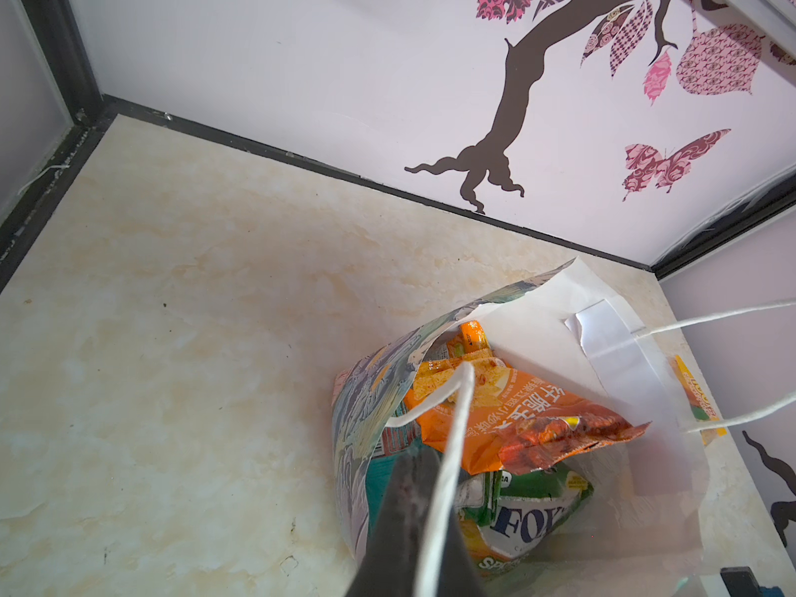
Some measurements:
how much to nudge the hand left or right for the green packet at (535, 496)
No need to be exact.
right 8 centimeters
How far is the orange packet at (513, 413) from the end effector fingertips? No need to be exact.
14 centimeters
what's the forward distance to the green packet at (535, 496) from the fingertips along the tool axis
No need to be exact.
8 centimeters
tell me up or down in the wrist image to point at the green packet at (535, 496)
down
